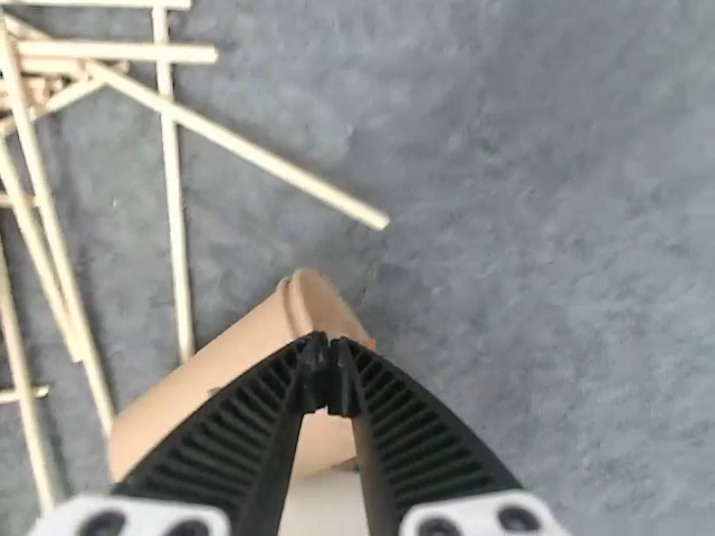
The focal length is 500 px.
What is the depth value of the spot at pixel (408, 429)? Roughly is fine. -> 0.10 meters
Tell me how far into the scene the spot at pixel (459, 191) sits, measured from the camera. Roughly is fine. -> 0.22 meters
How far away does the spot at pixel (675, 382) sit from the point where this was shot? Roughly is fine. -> 0.24 meters
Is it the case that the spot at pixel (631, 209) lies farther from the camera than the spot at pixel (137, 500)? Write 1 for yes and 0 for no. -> 1
